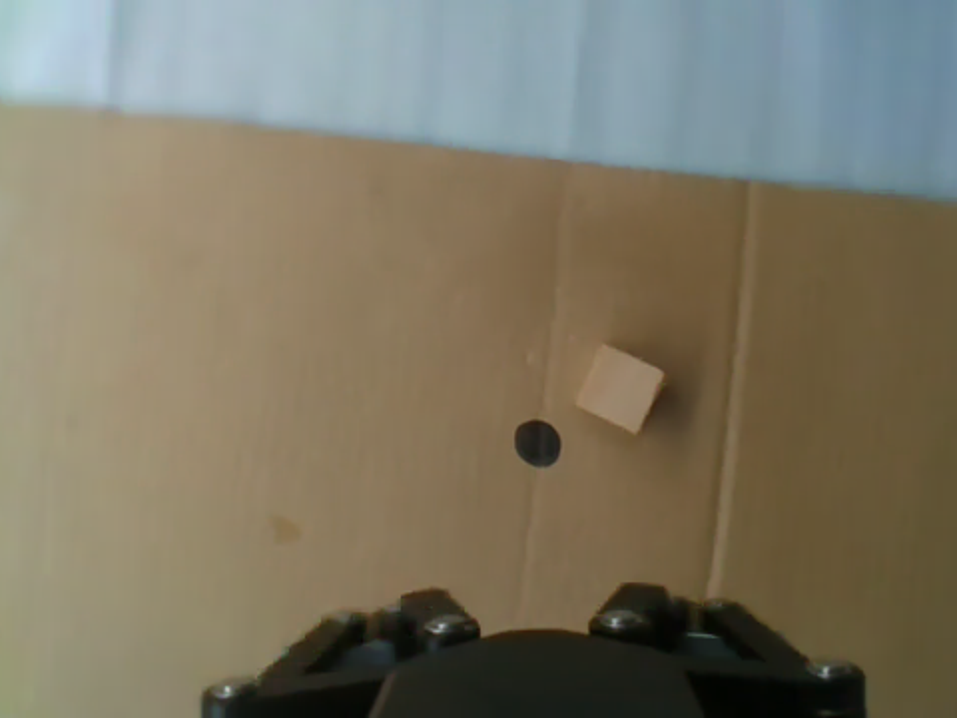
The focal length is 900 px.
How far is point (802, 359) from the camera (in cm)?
42.1
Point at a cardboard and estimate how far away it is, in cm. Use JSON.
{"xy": [250, 322], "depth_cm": 41.3}
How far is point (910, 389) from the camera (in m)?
0.42
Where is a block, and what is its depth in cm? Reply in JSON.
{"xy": [627, 381], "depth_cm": 39.4}
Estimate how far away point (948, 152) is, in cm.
43.1
